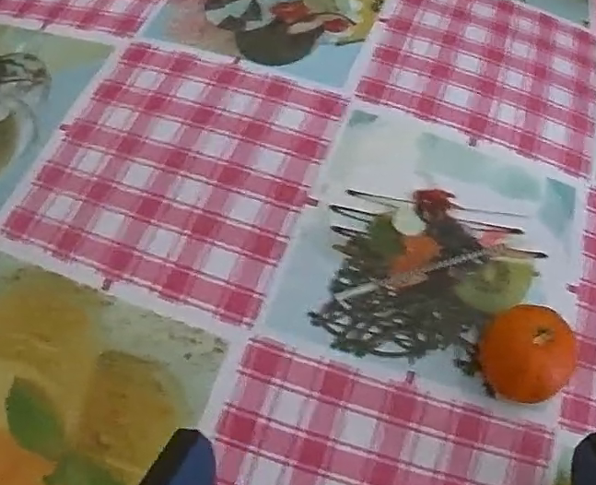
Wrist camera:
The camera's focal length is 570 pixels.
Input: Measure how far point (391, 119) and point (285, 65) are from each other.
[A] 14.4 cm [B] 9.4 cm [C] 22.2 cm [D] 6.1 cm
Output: [D] 6.1 cm
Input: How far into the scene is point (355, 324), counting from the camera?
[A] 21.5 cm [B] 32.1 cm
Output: [A] 21.5 cm
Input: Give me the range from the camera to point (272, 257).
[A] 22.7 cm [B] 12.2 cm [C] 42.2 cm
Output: [A] 22.7 cm
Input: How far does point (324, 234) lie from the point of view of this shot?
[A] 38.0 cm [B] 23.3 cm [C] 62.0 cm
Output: [B] 23.3 cm
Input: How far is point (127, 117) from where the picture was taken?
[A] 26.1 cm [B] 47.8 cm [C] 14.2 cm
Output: [A] 26.1 cm
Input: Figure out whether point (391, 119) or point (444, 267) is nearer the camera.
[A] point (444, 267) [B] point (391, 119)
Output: [A] point (444, 267)
